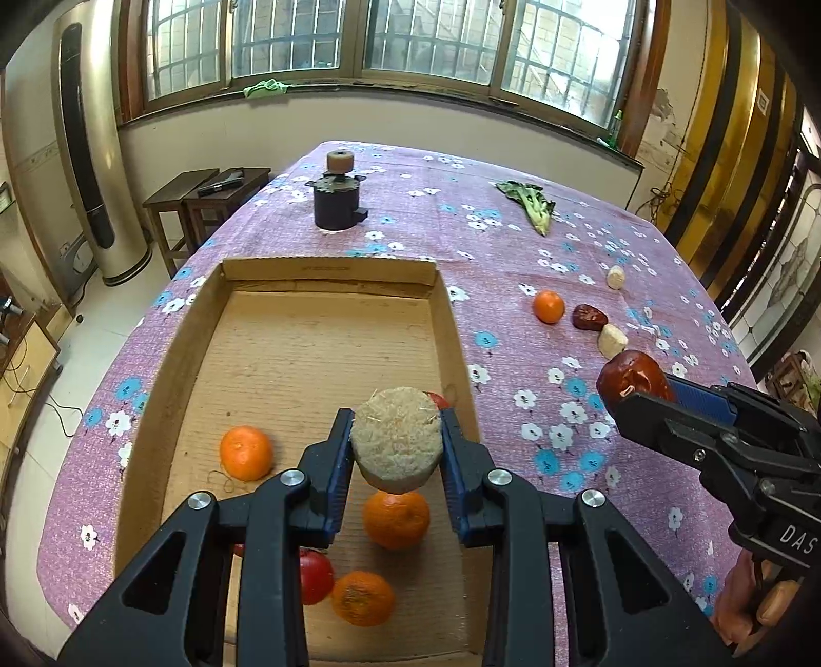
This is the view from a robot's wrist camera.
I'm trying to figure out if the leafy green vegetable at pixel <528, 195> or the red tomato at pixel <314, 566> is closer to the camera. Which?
The red tomato

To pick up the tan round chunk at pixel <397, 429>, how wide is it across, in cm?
2.9 centimeters

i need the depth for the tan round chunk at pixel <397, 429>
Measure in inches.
3.9 inches

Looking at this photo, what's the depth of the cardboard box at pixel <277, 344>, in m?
0.244 meters

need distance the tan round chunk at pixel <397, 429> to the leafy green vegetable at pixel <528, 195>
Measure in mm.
545 millimeters

